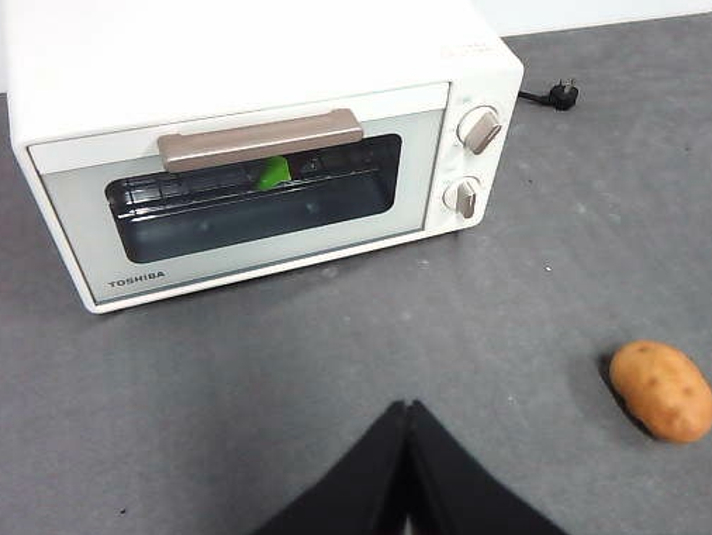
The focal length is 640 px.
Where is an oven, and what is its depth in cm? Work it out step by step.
Location: (228, 19)
Edge pixels: (12, 149), (515, 104)
Apparent span = sqrt((515 - 12)**2 + (149 - 104)**2) = 505 px
Physical span ~ 35.7 cm
Distance = focal length * physical span / apparent span = 640 * 35.7 / 505 = 45.2 cm
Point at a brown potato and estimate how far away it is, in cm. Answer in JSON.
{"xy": [662, 390], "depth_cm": 50.5}
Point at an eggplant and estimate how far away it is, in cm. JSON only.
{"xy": [272, 172], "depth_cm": 49.2}
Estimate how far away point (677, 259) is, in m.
0.671
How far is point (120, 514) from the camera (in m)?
0.456
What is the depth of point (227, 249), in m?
0.532
